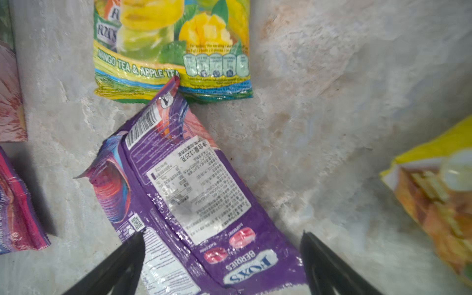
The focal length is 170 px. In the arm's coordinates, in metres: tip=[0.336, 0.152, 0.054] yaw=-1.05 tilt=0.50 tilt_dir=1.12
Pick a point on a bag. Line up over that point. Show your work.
Bag: at (158, 39)
Going straight down, the gripper lands at: (227, 230)
Offset right in the picture ~ -0.042 m
Offset up in the picture ~ 0.113 m
Picture right, in the arm's axes = (cos(yaw), sin(yaw)) = (cos(-1.05), sin(-1.05)) = (0.498, -0.867)
Picture up, in the arm's axes = (-sin(yaw), cos(yaw)) = (0.867, 0.498)
Move = offset right * picture right + offset up * picture up = -0.042 * (0.498, -0.867) + 0.113 * (0.867, 0.498) = (0.077, 0.093) m
New position = tip + move = (0.336, 0.152) + (0.077, 0.093) = (0.413, 0.245) m
Distance to move = sqrt(0.077**2 + 0.093**2) = 0.121 m
Lined up before the move (within 0.02 m)? 0.121 >= 0.02, so no
